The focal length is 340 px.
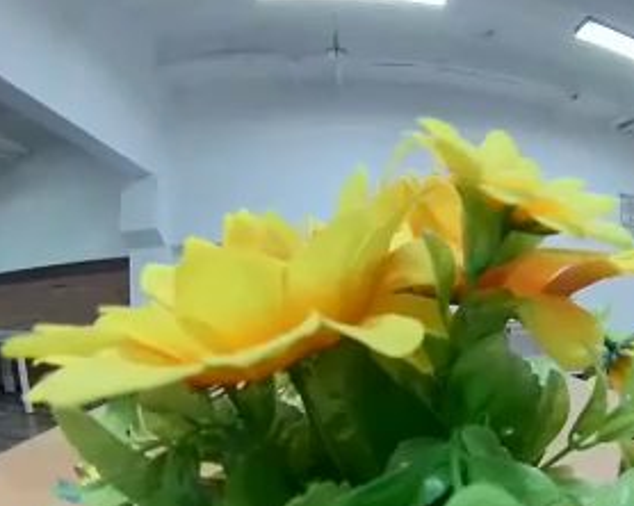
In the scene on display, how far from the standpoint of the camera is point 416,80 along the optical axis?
3.337 m

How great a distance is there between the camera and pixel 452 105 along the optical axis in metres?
3.317

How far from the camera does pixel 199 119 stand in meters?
3.547

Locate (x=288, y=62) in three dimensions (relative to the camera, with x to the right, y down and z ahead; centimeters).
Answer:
(-31.3, -175.6, 321.8)

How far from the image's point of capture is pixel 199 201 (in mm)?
3455

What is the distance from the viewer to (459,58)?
117.97 inches

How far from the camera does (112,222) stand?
3.594m

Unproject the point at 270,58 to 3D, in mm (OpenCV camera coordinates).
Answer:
(-471, -1766, 3160)

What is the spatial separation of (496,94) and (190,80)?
3.059 metres

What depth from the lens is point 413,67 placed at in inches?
123.18

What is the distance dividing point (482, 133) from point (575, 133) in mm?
1156

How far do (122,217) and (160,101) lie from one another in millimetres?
1163

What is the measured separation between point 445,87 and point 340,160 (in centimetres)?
132.1

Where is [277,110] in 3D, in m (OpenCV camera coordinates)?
(-0.412, -1.386, 3.476)

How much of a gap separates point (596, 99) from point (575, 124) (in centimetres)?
38.1

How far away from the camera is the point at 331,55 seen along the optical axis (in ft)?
9.397

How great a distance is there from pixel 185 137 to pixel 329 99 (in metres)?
1.431

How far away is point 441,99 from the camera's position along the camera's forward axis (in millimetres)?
3333
